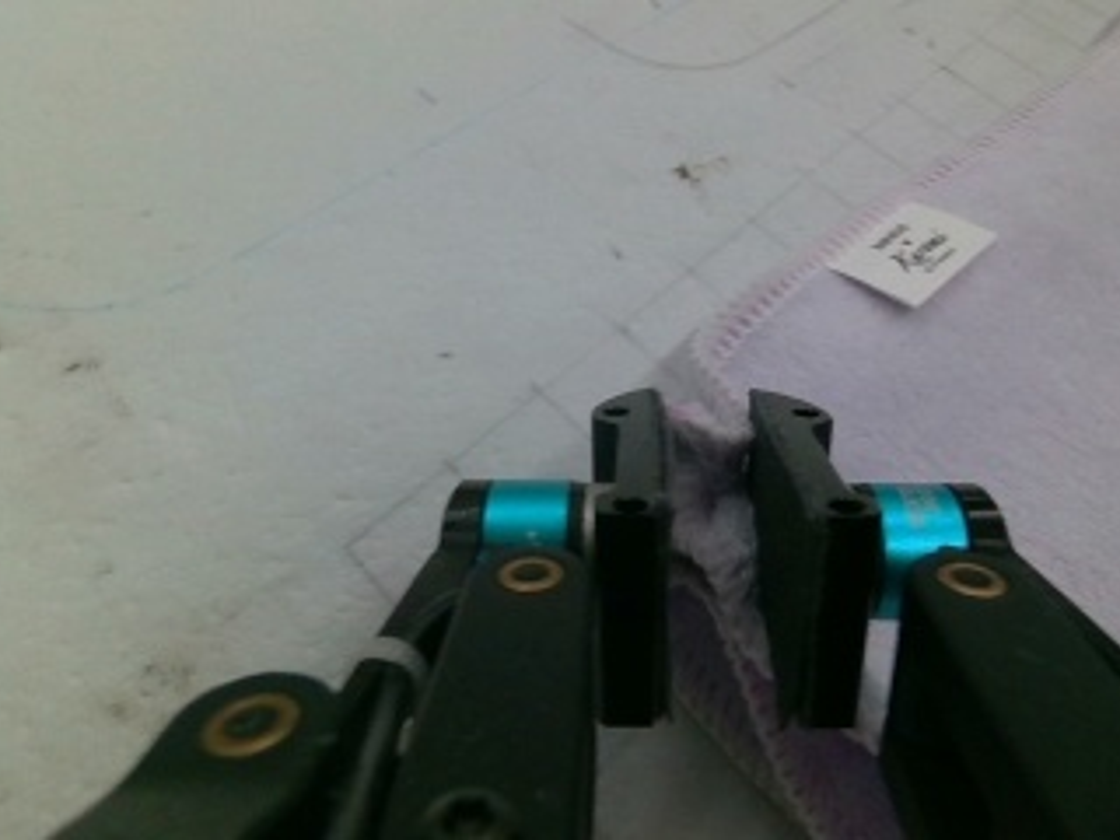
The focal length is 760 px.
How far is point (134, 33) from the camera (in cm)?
15.8
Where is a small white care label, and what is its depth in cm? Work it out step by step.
Pixel: (911, 257)
Endpoints: (882, 218), (940, 284)
Apparent size = √((940 - 882)² + (284 - 218)²) = 88 px
True size ≈ 1.8 cm
Depth = focal length · true size / apparent size = 760 · 1.8 / 88 = 15.5 cm
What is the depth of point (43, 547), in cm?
10.6
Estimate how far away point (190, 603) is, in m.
0.105
